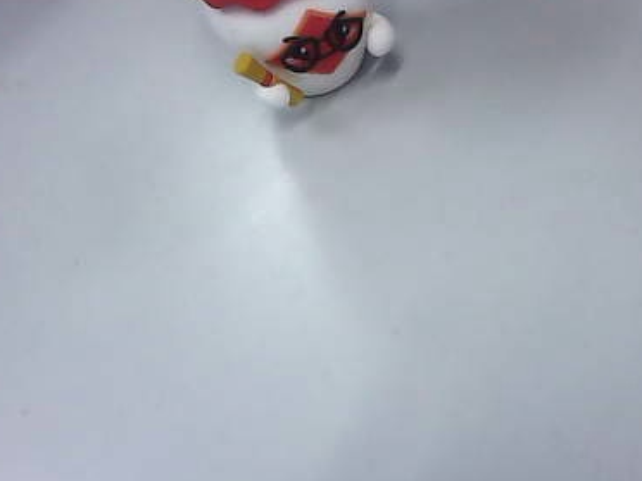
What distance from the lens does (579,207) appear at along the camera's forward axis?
0.648 feet

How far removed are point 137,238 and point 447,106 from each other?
0.335ft

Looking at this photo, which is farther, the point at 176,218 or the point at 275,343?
the point at 176,218

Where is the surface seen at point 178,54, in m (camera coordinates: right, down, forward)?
(-0.052, -0.069, 0.298)

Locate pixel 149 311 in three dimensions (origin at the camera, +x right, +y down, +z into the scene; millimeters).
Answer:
(-47, 20, 224)

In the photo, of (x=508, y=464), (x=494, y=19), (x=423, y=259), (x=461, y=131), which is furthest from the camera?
(x=494, y=19)

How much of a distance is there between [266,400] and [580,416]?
0.245 ft

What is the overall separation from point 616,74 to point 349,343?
0.366 ft

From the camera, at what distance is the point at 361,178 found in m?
0.23

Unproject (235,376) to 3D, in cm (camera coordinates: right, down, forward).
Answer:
(-2.1, 3.4, 20.1)

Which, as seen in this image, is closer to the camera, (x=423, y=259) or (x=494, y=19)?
(x=423, y=259)

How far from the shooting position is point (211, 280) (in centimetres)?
22.3

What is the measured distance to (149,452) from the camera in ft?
0.64

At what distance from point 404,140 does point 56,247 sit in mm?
112

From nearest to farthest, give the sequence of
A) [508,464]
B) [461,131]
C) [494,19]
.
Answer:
[508,464], [461,131], [494,19]

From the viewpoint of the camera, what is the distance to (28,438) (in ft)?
0.69

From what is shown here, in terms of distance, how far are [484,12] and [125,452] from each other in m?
0.17

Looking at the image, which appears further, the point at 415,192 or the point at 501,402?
the point at 415,192

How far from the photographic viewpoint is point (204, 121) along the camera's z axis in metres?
0.27

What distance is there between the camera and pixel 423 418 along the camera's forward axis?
176 mm

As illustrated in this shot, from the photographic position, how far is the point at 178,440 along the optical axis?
194 mm

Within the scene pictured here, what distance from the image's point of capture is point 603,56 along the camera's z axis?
22.8 cm

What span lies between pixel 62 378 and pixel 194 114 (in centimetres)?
10.0
